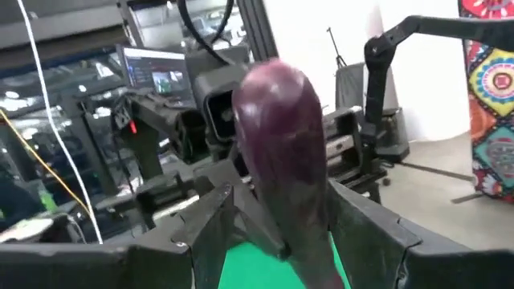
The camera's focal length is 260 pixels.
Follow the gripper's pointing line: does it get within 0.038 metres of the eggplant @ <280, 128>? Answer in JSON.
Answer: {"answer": true}
